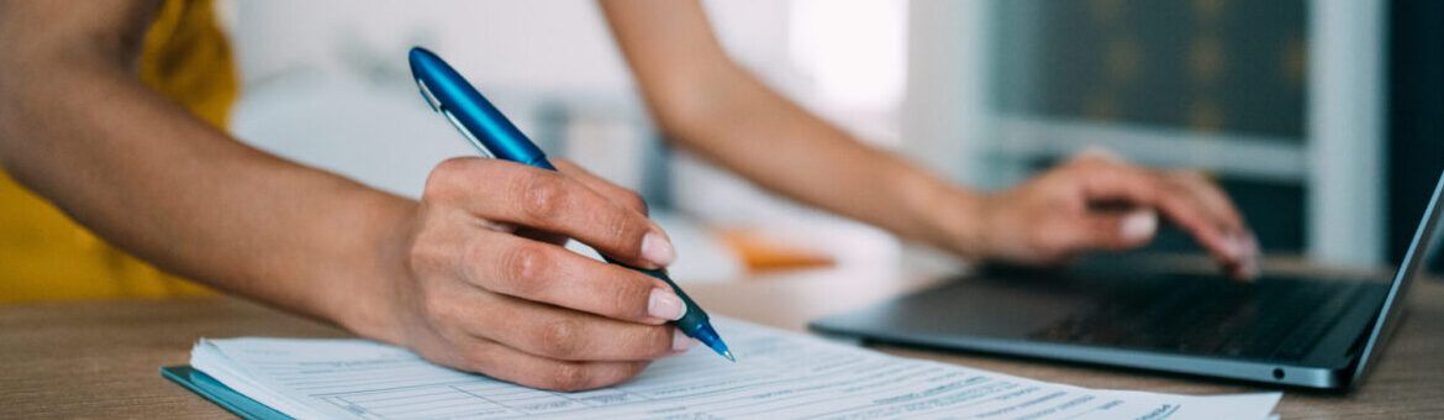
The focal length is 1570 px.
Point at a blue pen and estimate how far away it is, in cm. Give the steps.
Location: (526, 153)
Edge pixels: (410, 54), (733, 358)
Size in the image = √((733 - 410)² + (358 - 54)²) = 444 px
True size ≈ 13.5 cm
Depth = focal length · true size / size in the image = 1570 · 13.5 / 444 = 47.7 cm
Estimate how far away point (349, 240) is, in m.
0.517
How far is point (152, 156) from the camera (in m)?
0.551
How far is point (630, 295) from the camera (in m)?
0.451
